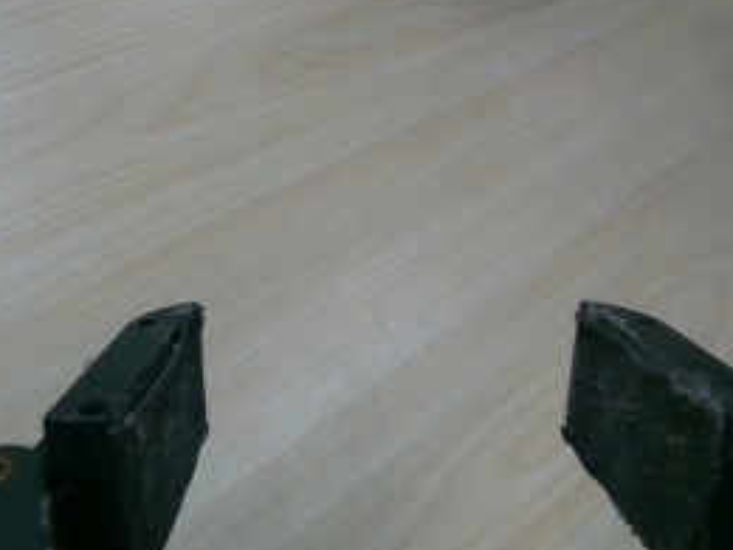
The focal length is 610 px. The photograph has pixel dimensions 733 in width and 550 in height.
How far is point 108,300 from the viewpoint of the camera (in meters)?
0.19

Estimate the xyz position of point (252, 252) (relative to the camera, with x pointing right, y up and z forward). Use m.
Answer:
(-0.039, 0.008, 0.209)

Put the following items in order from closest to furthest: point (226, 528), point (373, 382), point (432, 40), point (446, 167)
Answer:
1. point (226, 528)
2. point (373, 382)
3. point (446, 167)
4. point (432, 40)

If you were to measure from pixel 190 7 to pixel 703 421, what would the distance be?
0.951 ft

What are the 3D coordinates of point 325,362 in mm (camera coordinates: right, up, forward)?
(-13, -27, 188)

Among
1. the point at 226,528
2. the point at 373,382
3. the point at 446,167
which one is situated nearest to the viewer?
the point at 226,528

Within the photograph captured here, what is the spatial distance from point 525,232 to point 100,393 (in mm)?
196

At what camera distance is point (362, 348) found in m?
0.19

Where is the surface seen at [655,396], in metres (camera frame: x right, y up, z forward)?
(0.036, -0.015, 0.078)

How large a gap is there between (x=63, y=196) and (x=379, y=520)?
0.15 meters

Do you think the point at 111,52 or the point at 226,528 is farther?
the point at 111,52

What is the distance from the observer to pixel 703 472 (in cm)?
7.0

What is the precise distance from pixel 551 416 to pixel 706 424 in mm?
126

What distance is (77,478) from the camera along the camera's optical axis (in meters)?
0.06

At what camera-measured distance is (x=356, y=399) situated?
183mm

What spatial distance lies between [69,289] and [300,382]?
0.257ft

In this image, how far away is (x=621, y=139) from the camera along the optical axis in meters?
0.29

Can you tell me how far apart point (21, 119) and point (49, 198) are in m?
0.04

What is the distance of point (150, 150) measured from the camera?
23.0 centimetres

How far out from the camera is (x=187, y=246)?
0.20 metres

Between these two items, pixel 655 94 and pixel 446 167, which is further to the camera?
pixel 655 94

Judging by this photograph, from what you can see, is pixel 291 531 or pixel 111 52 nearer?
pixel 291 531

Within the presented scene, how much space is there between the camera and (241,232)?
0.21 meters
